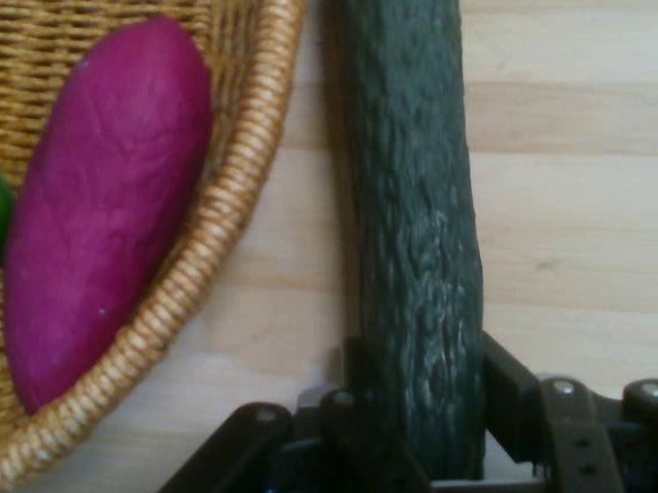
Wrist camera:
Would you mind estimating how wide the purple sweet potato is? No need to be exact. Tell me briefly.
About 4 cm across.
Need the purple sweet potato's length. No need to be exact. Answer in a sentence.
It comes to about 11 cm.
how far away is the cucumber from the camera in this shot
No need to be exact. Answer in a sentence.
It's roughly 17 cm from the lens.
